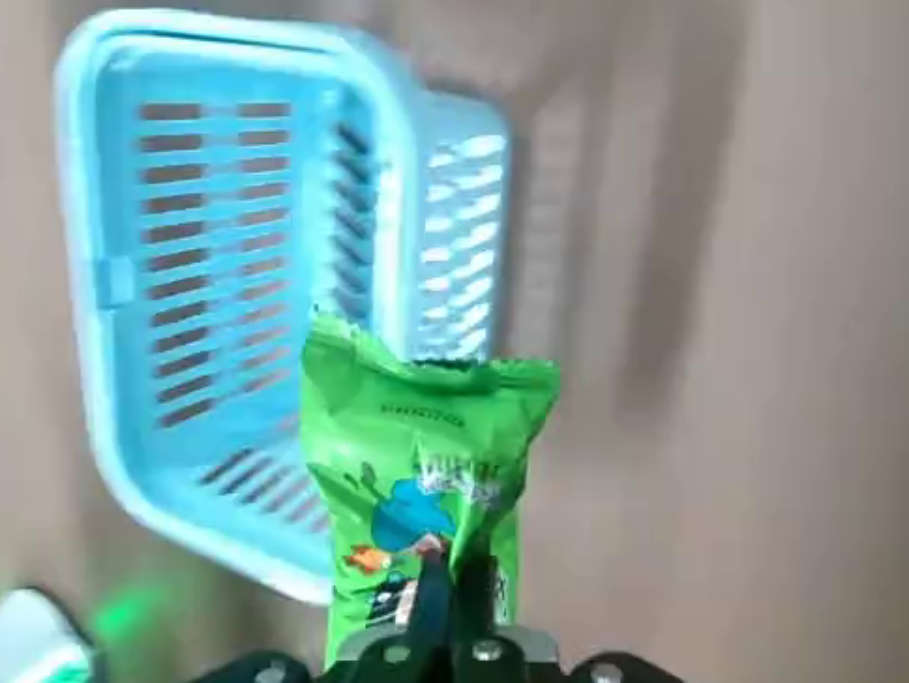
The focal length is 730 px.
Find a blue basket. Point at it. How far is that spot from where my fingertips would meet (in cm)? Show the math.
Where the fingertips would meet: pixel (463, 588), depth ~ 15.6 cm
Blue basket: pixel (261, 171), depth ~ 52.3 cm
Forward = object depth - fingertip depth = 52.3 - 15.6 = 36.7 cm
Right of the fingertips ~ -16.6 cm
Down from the fingertips ~ -17.1 cm
Total distance = sqrt(forward**2 + right**2 + down**2) = sqrt(36.7**2 + (-16.6)**2 + (-17.1)**2) = 43.8 cm
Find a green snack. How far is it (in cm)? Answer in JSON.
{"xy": [415, 447], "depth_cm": 14.6}
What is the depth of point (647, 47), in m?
0.437
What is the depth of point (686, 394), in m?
0.491
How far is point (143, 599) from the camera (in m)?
0.851
